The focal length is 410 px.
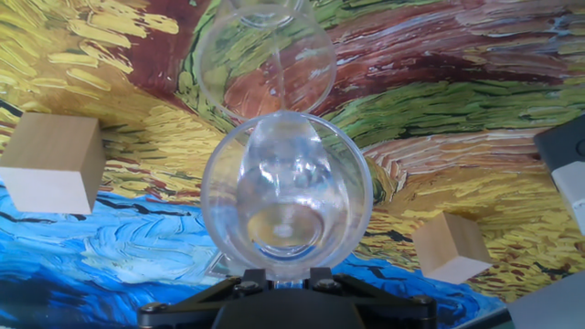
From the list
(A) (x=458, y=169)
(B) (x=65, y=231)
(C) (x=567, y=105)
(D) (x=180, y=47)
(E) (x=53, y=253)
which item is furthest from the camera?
(E) (x=53, y=253)

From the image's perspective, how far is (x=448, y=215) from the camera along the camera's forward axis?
1.665 feet

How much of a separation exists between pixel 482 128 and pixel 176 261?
0.407m

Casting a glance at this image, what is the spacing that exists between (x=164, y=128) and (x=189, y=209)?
0.129 meters

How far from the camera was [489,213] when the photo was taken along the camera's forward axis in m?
0.515

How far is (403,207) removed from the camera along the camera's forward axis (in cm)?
49.4

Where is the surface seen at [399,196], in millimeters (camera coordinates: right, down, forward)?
(120, 40, 475)

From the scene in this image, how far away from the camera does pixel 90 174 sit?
348 mm

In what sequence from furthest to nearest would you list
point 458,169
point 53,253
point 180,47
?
point 53,253 → point 458,169 → point 180,47

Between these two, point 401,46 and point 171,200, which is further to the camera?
point 171,200

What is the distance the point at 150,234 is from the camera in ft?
1.637

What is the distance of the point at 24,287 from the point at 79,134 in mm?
373

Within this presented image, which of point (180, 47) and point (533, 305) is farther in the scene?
point (533, 305)

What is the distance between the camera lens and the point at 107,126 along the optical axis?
364 mm

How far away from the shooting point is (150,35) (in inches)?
11.80

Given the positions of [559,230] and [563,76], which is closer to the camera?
[563,76]

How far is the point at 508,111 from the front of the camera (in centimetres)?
38.4

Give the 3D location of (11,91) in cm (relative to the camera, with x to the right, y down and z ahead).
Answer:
(-22.6, -5.5, 33.0)

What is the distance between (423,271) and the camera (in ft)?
1.663

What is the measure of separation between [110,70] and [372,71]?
207mm

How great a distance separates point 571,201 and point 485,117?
102 millimetres

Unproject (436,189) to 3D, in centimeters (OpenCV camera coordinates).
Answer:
(16.1, 3.3, 47.1)
